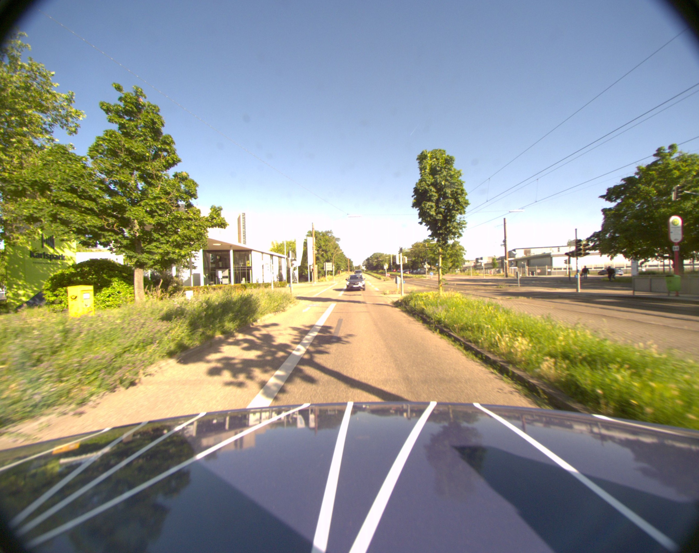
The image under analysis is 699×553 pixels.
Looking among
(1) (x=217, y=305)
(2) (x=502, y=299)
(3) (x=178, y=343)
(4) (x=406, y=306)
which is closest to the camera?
(3) (x=178, y=343)

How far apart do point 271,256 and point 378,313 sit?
55.8m

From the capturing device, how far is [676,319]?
24.3ft

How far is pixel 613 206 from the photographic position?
30.1 m

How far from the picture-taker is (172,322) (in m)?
5.14

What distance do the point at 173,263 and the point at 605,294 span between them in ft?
85.5

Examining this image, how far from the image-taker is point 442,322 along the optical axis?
6877 mm

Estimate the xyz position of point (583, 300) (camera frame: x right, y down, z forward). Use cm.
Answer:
(1152, 105, 1214)

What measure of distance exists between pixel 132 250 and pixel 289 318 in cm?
961

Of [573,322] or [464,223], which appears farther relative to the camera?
[464,223]

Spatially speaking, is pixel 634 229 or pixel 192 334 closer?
pixel 192 334

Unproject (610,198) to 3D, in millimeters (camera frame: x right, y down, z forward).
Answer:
(27052, -8364, 25589)

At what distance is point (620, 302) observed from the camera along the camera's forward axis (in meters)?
11.2

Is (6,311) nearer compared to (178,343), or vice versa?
(178,343)

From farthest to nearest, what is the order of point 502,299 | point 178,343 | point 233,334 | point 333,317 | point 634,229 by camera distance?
point 634,229 > point 502,299 > point 333,317 > point 233,334 > point 178,343

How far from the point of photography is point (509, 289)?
20263 mm

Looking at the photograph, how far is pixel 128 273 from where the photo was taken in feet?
49.1

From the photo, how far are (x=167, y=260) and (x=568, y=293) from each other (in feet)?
78.5

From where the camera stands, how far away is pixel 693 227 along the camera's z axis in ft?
69.2

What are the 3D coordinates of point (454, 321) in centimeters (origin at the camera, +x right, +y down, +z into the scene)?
(278, 112, 660)

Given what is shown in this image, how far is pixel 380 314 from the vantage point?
10574mm

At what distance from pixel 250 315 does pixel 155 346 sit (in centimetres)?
357

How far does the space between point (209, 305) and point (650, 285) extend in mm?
19615
